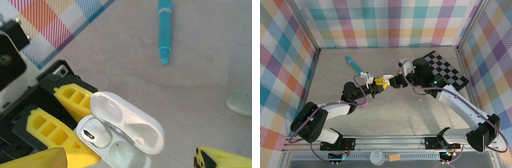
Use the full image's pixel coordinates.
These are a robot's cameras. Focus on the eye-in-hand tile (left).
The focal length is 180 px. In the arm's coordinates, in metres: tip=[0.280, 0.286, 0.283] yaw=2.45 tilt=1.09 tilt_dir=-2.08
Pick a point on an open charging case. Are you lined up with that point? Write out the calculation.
Open charging case: pixel (135, 136)
Spot straight below the gripper: (143, 166)
Error right in the image ≈ -0.001 m
Error up in the image ≈ 0.017 m
Image right, in the arm's axes = (cos(yaw), sin(yaw)) = (cos(2.45), sin(2.45)) = (-0.770, 0.638)
Image up, in the arm's axes = (-sin(yaw), cos(yaw)) = (-0.638, -0.770)
Move = error right × image right + error up × image up = -0.001 × (-0.770, 0.638) + 0.017 × (-0.638, -0.770) = (-0.010, -0.014) m
Target = tip + move = (0.280, 0.286) + (-0.010, -0.014) = (0.270, 0.272) m
Distance to move = √((-0.010)² + (-0.014)²) = 0.017 m
Lined up (within 0.02 m)? 0.017 < 0.02, so yes
